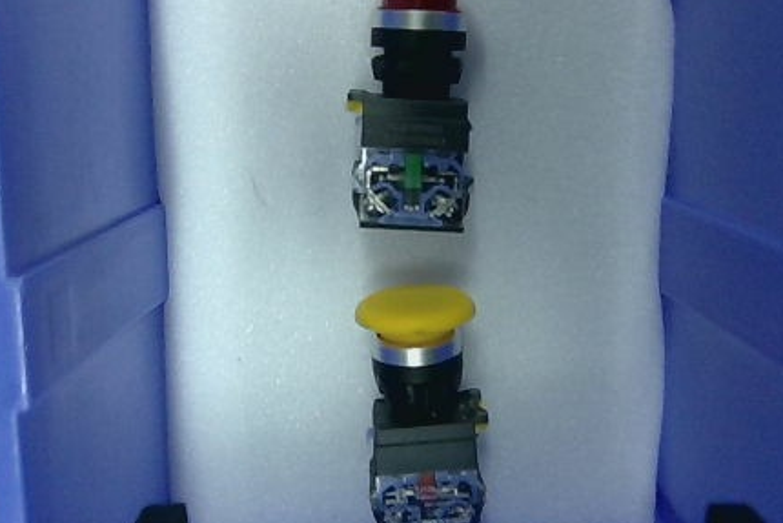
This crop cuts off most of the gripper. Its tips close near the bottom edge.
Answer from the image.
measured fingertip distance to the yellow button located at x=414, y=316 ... 0.104 metres
